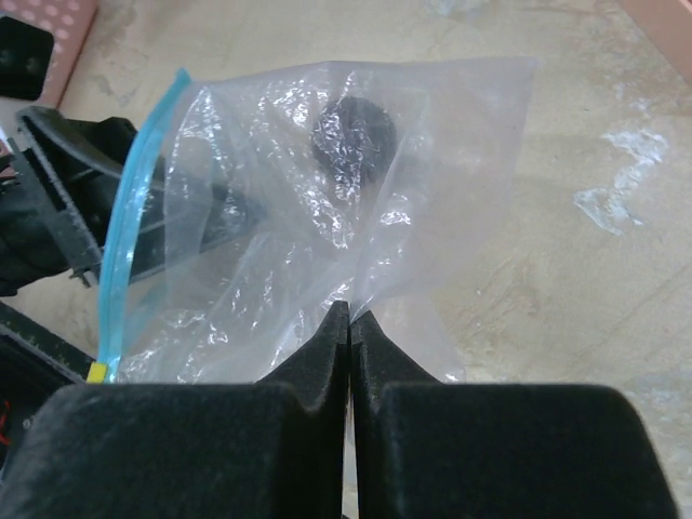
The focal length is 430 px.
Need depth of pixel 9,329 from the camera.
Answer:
Its depth is about 46.9 centimetres.
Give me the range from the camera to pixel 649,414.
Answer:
The camera is 22.7 centimetres from pixel 649,414.
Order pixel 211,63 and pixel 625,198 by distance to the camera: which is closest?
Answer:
Looks like pixel 625,198.
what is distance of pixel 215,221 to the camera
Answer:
Roughly 24.3 centimetres from the viewpoint.
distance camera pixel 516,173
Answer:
Looks like 26.2 centimetres.
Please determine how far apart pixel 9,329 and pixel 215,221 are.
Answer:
About 39.3 centimetres apart.
